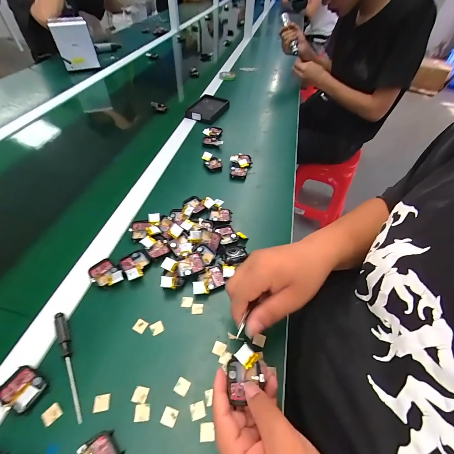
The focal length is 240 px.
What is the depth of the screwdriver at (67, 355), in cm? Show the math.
Opposite edges: (59, 312), (78, 424)
Real size across the line of sight ≈ 13.7 cm
Size in pixels = sqrt((78 - 59)^2 + (424 - 312)^2) = 114 px
Distance from the camera = focal length * real size / size in pixels = 240 * 13.7 / 114 = 28.8 cm
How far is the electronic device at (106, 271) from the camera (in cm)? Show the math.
Opposite edges: (91, 281), (119, 269)
Real size across the line of sight ≈ 4.8 cm
Size in pixels = sqrt((119 - 91)^2 + (281 - 269)^2) = 30 px
Distance from the camera = focal length * real size / size in pixels = 240 * 4.8 / 30 = 38.4 cm
